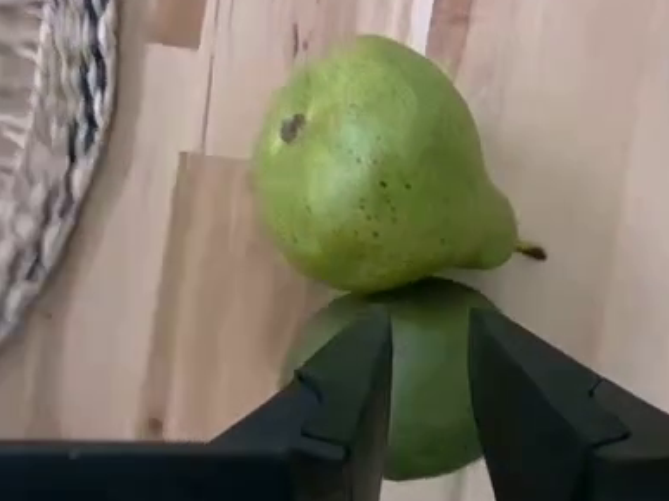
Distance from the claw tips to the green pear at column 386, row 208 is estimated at 2.2 in.
